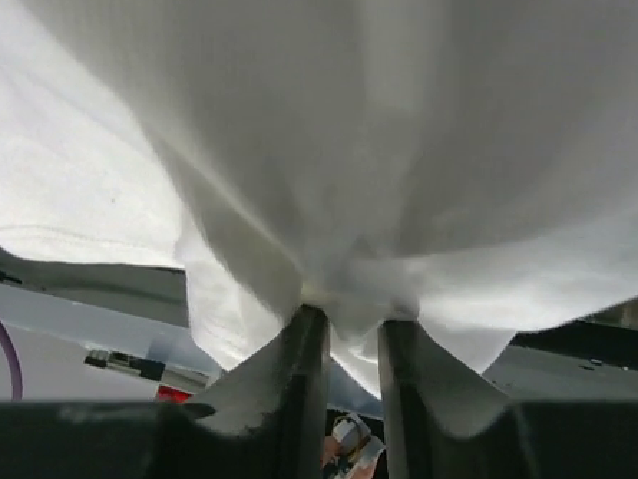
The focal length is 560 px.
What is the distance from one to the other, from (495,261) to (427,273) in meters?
0.01

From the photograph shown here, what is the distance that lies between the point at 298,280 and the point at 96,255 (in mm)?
109

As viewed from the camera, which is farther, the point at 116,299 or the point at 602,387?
the point at 116,299

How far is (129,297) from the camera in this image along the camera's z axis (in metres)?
0.31

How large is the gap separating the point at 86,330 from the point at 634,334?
1.707 feet

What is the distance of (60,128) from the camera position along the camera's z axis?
0.412 feet

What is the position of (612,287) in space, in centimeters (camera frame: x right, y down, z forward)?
(6.5, 1.1, 12.0)

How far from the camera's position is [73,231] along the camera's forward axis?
0.19 m

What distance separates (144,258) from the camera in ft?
0.66

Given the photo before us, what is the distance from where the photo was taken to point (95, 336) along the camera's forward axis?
1.978 feet

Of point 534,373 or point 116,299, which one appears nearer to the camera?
point 534,373

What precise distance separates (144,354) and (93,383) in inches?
77.10

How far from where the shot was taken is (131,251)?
0.650 ft

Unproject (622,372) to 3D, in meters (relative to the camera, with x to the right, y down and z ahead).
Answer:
(0.110, 0.048, 0.195)

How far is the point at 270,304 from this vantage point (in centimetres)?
12.9

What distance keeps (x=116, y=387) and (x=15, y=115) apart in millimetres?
2521

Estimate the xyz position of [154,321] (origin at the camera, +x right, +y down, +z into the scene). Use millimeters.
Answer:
(-106, 53, 372)

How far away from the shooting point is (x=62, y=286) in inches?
12.65

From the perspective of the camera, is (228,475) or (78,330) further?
(78,330)

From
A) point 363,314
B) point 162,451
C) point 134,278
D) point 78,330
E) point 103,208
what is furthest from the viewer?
point 78,330

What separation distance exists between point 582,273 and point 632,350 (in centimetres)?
9.0

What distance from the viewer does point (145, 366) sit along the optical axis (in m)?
0.78

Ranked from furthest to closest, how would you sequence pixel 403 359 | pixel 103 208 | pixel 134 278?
pixel 134 278 → pixel 103 208 → pixel 403 359
